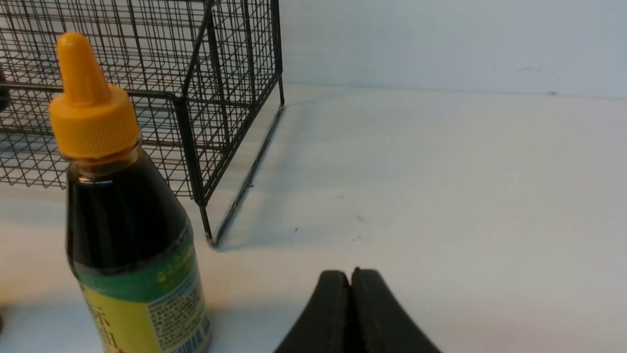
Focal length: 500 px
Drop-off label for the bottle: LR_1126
Q1. Which of point (x=263, y=19) and point (x=184, y=300) is the camera farther from? Answer in a sentence.
A1. Point (x=263, y=19), it's more distant.

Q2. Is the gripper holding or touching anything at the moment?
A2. No, nothing

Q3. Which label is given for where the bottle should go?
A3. LR_1126

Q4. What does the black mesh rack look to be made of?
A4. Metal wire

Q5. Point (x=294, y=106) vs point (x=162, y=97): how much deeper into the scene is the first? Tell me briefly.
A5. About 252 millimetres further away.

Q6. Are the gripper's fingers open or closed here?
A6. Closed, or nearly so

Q7. How far back from the lens is the squat bottle @ (x=128, y=228)? Tell me briefly.
A7. Roughly 218 millimetres.

Q8. How far is it from point (x=30, y=318) over to the squat bottle @ (x=128, y=228)? Tell me briefly.
A8. About 155 millimetres, straight-line.

